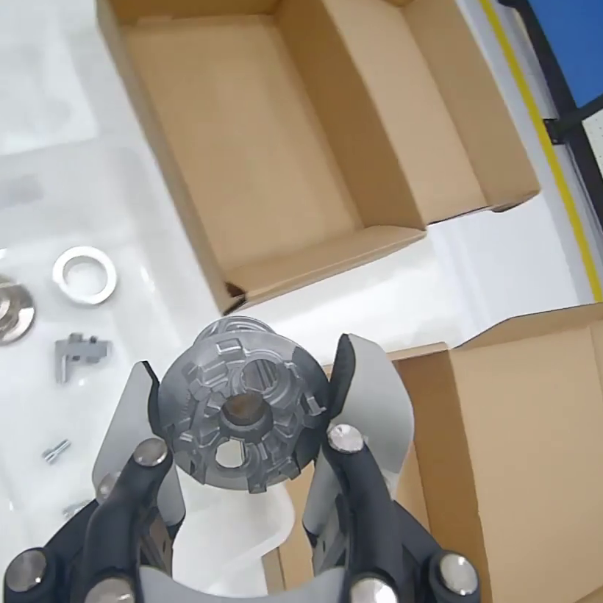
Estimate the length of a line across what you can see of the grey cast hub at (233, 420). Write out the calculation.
Actual size ~ 5.4 cm
Endpoints: (188, 472), (300, 347)
Apparent size = sqrt((300 - 188)**2 + (472 - 347)**2) = 168 px
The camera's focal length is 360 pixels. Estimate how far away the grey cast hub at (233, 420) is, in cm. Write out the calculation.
Depth = focal length * actual size / apparent size = 360 * 5.4 / 168 = 11.6 cm
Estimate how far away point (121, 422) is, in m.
0.098
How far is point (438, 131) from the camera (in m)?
0.415
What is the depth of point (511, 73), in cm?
129.2
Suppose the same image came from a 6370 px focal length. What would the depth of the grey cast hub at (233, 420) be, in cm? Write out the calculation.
Depth = focal length * actual size / apparent size = 6370 * 5.4 / 168 = 204.8 cm
